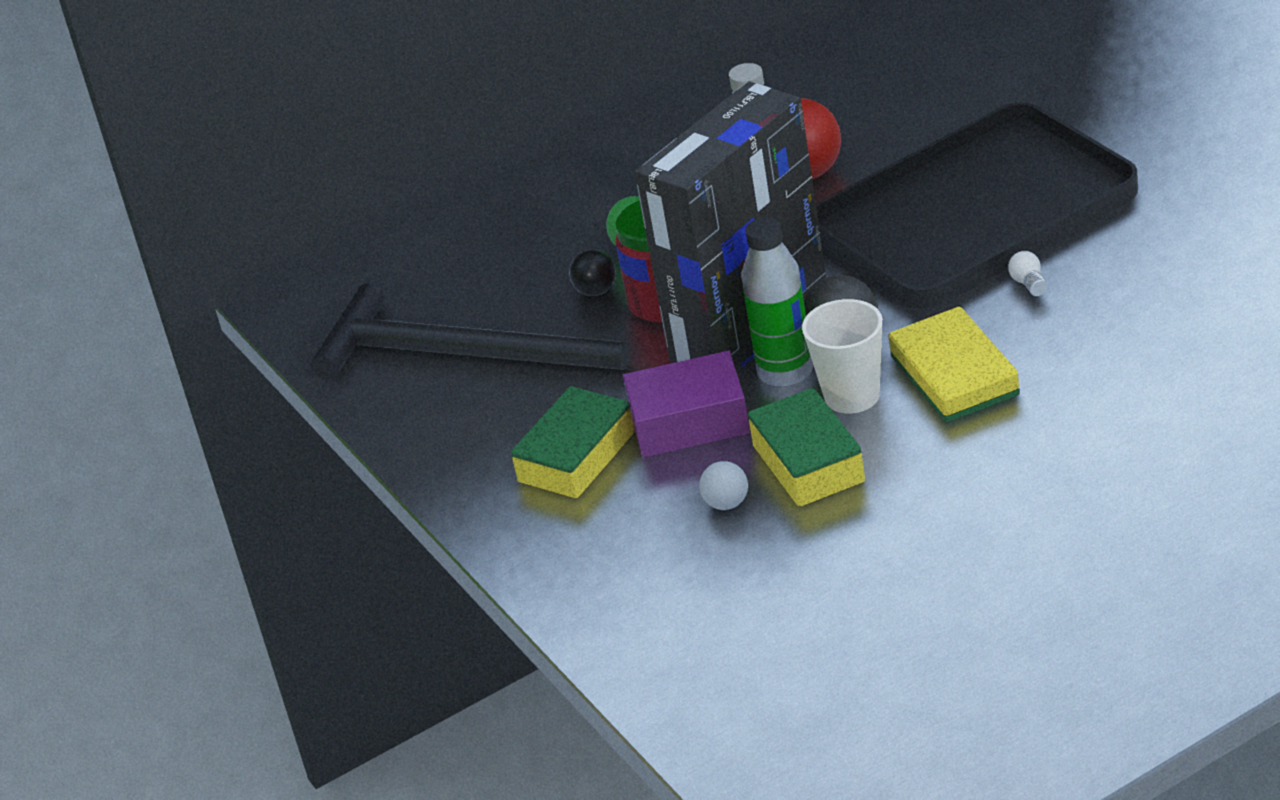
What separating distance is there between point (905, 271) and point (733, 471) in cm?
33.3

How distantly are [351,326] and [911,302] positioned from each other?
0.507 metres

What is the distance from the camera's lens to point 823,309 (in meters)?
2.466

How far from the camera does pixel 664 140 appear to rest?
284.5cm

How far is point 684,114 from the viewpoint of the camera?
2876 millimetres

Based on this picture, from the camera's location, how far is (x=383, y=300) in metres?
2.690

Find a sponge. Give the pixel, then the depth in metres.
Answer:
[806,447], 2.388 metres

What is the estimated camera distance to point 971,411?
2.446 metres

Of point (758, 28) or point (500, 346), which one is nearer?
point (500, 346)

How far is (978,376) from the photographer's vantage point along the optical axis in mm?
2444

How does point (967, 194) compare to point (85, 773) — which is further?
point (85, 773)

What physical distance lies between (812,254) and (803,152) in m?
0.105

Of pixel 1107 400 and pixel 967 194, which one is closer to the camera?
pixel 1107 400

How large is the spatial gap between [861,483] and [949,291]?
25.3cm

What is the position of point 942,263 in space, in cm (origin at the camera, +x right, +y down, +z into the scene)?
(27.2, -12.3, 261.4)

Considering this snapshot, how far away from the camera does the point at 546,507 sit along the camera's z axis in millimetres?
2437

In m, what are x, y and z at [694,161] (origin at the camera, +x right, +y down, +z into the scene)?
(0.046, -0.199, 2.429)

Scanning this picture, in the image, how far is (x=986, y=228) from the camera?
2.645 m
